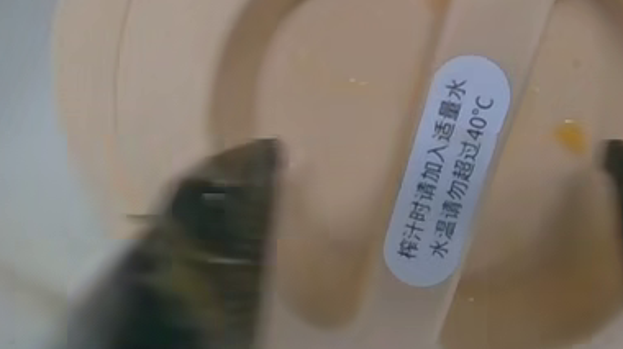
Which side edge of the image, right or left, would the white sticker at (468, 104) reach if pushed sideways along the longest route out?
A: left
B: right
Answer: A: left
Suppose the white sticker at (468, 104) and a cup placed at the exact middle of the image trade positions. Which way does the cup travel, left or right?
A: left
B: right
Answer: B: right
